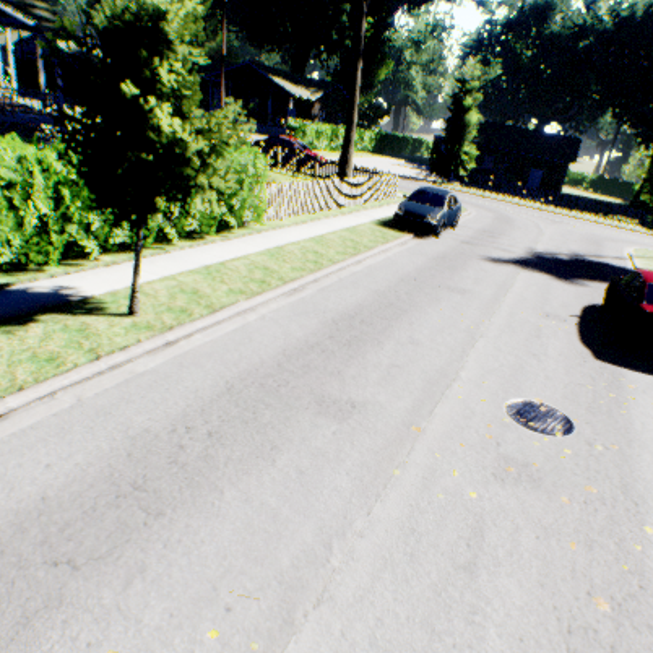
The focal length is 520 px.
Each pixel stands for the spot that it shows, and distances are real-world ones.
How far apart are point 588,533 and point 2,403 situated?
23.0ft

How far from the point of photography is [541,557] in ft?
16.6

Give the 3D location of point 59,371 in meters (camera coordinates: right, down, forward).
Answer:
(-3.50, 0.65, 7.41)

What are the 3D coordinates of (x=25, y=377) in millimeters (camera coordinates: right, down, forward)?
(-3792, 706, 7151)

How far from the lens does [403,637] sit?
13.3 feet

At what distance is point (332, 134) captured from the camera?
55.5m

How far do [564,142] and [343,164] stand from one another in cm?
3608

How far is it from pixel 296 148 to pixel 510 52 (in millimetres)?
50709

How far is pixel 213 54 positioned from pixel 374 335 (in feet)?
277

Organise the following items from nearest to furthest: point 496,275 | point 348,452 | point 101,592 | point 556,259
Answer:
point 101,592
point 348,452
point 496,275
point 556,259

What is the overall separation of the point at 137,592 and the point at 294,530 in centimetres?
150

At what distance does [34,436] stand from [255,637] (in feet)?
12.1

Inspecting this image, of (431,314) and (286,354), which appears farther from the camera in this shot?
(431,314)

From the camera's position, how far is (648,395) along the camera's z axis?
941cm

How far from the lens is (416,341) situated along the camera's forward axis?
34.0ft

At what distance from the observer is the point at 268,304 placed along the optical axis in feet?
37.0

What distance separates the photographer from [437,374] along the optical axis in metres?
9.05

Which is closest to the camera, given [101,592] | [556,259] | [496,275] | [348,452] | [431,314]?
[101,592]

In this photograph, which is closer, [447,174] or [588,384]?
[588,384]

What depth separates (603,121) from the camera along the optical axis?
71917 millimetres

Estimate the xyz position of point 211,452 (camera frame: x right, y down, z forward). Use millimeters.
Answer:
(-1326, 1513, 6228)

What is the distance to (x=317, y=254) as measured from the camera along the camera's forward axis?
50.5 feet

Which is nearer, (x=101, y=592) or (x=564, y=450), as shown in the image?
(x=101, y=592)
